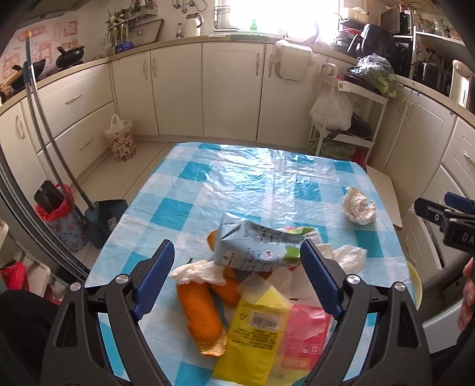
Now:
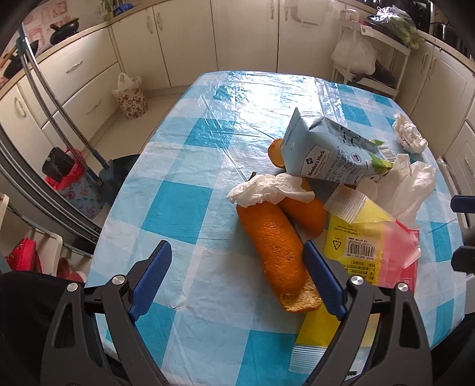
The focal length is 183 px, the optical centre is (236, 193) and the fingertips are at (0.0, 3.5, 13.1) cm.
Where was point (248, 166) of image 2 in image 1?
[193, 247]
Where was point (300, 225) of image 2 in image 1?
[221, 298]
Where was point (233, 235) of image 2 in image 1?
[175, 299]
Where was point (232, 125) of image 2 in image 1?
[189, 207]
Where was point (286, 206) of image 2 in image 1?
[209, 285]
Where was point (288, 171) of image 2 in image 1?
[215, 260]
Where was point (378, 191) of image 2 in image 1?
[293, 277]
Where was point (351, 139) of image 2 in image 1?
[271, 235]
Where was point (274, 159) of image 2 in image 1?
[211, 246]
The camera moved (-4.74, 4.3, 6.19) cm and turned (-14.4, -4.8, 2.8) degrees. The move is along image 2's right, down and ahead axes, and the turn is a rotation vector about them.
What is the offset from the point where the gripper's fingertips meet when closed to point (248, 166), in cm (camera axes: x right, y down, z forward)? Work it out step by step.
Same point in image 1: (193, 247)
Lens distortion: small
Without the rotation = (193, 247) rotated by (14.4, 4.8, -2.8) degrees = (212, 201)
Disparity in x = 212 - 248 = -36 px
Pixels from centre = 212 - 236 = -24 px
Depth = (focal length × move right - pixels from centre × move ahead) / disparity = (183 × (-4.74) - (-24) × 6.19) / (-36) = (-867.42 - (-148.56)) / (-36) = -718.86 / (-36) = 20.0 cm
Right of the camera = (x - centre x) × depth / focal length = (248 - 236) × 20.0 / 183 = 1.3 cm
Down from the camera = (y - centre y) × depth / focal length = (166 - 193) × 20.0 / 183 = -3.0 cm
From the fingertips = (right, down, depth) - fingertips = (1.3, -3.0, 20.0) - (0.0, 3.5, 13.1) = (1.3, -6.5, 6.9) cm
If I closed now, would that point be between the fingertips? no
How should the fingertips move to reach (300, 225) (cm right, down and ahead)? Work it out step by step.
Same point in image 1: (221, 298)
Lens distortion: too large to triangulate
Depth ≈ 14.1 cm
Right of the camera ≈ 5.2 cm
Down from the camera ≈ 2.6 cm
From the fingertips = (right, down, depth) - fingertips = (5.2, 2.6, 14.1) - (0.0, 3.5, 13.1) = (5.2, -0.9, 1.0) cm
If I closed now, would that point be between the fingertips? no
